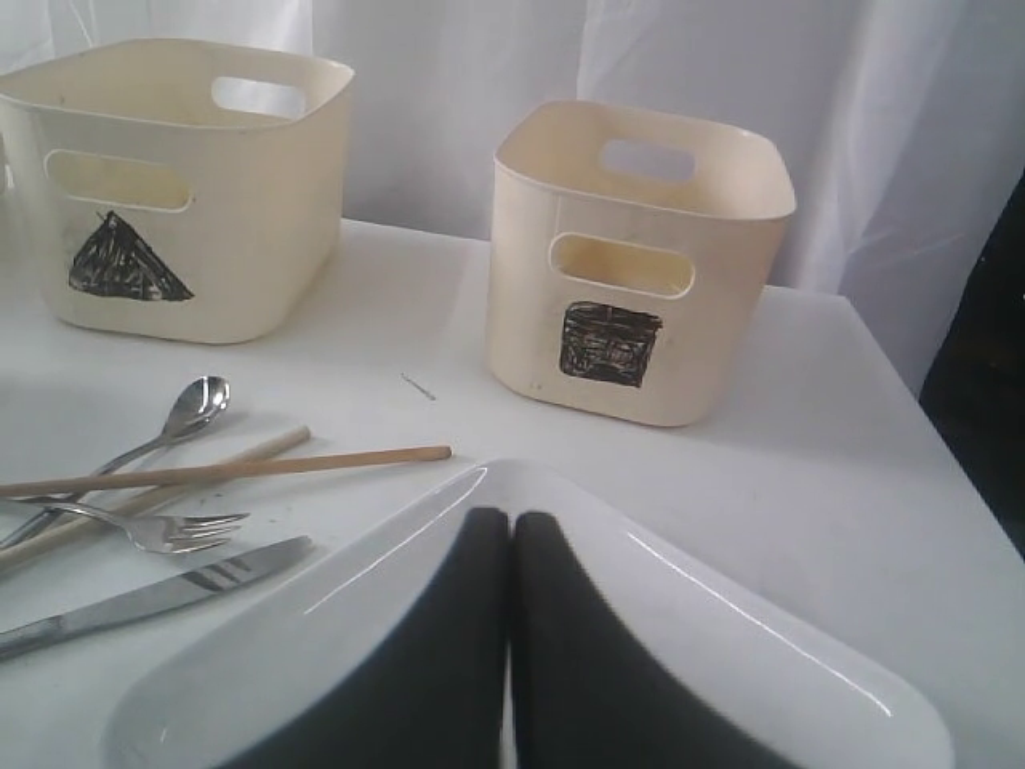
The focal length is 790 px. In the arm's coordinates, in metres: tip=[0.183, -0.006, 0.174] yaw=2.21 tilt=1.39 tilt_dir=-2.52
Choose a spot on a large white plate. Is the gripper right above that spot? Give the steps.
Large white plate: pixel (721, 609)
Spot straight below the gripper: below the picture
Gap right in the picture ~ 0.112 m
Gap up in the picture ~ 0.154 m
Picture right, in the arm's axes = (cos(yaw), sin(yaw)) = (cos(2.21), sin(2.21)) = (-0.597, 0.803)
Picture up, in the arm's axes = (-sin(yaw), cos(yaw)) = (-0.803, -0.597)
Move = gap right * picture right + gap up * picture up = 0.112 * (-0.597, 0.803) + 0.154 * (-0.803, -0.597) = (-0.191, -0.002) m
Target = tip + move = (0.183, -0.006) + (-0.191, -0.002) = (-0.008, -0.008) m
Distance to move = sqrt((-0.191)**2 + (-0.002)**2) = 0.191 m
Lined up (within 0.02 m)? 0.191 >= 0.02, so no
